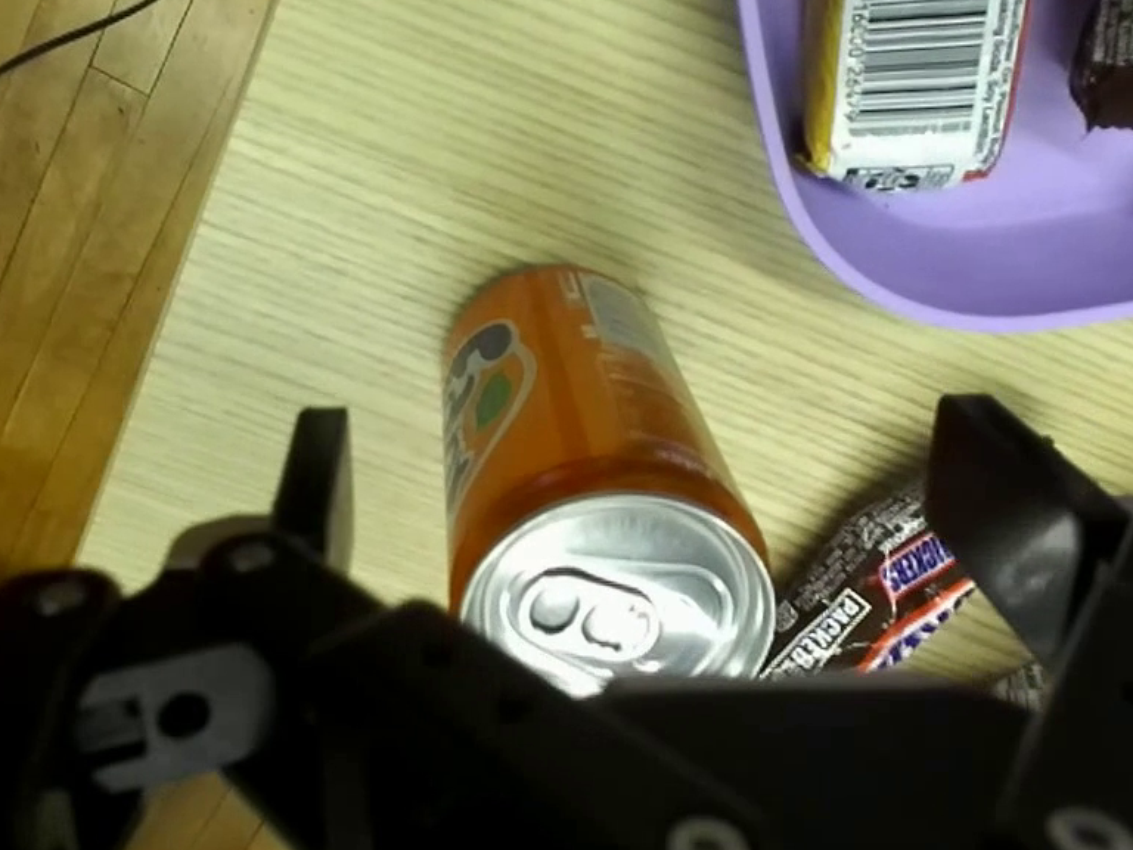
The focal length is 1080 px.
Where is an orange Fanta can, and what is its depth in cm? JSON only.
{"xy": [577, 394], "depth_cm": 20.2}
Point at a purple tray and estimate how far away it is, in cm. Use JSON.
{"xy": [1020, 278], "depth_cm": 25.2}
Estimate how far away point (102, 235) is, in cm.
104.0
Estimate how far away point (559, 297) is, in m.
0.245
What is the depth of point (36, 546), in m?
1.188
